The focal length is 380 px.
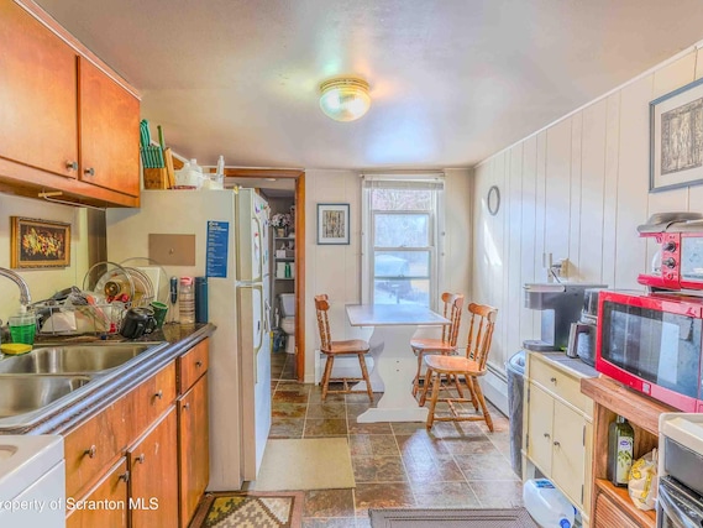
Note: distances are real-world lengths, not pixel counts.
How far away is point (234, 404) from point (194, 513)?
53cm

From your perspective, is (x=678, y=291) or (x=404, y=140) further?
(x=404, y=140)

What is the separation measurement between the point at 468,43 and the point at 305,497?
7.59 feet

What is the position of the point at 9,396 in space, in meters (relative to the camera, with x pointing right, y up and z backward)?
(-1.10, -0.42, -1.16)

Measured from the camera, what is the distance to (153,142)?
2255mm

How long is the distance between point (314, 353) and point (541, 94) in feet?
9.48

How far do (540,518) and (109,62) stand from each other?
285 cm

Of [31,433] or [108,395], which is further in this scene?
[108,395]

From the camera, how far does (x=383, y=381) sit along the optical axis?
309 cm

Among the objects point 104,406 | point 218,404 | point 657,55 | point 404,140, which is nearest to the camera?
point 104,406

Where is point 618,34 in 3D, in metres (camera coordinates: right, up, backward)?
(0.99, 0.86, -1.45)

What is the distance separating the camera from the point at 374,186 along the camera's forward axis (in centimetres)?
385

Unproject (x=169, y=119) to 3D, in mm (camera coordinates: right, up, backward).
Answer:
(-1130, 897, -2296)

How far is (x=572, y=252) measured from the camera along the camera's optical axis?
7.71ft

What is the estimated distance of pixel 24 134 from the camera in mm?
1175

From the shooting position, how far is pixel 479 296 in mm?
3741

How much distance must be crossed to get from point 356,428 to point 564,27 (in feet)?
8.69

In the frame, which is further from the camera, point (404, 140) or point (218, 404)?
point (404, 140)

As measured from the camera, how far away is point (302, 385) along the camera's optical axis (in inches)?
148

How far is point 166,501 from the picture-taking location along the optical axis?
1464 millimetres

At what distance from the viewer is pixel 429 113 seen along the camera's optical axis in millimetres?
2262

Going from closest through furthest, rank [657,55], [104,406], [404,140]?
[104,406], [657,55], [404,140]

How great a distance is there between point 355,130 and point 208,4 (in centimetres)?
143
